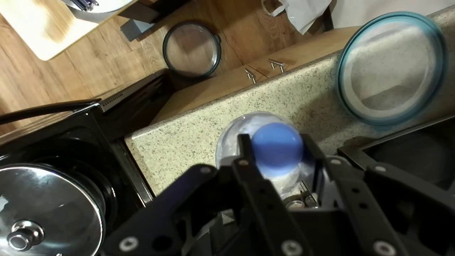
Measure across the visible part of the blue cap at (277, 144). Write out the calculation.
Physical span ≈ 3.3 cm
Edge pixels: (273, 122), (284, 174)
Apparent span = √((284 - 273)² + (174 - 122)²) = 53 px
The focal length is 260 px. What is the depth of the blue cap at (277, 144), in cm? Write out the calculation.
Distance = focal length · physical span / apparent span = 260 · 3.3 / 53 = 16.2 cm
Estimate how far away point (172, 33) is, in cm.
133.1
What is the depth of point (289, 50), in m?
1.18
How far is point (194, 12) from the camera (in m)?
1.31
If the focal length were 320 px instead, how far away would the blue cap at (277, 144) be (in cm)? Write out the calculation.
Distance = focal length · physical span / apparent span = 320 · 3.3 / 53 = 19.9 cm
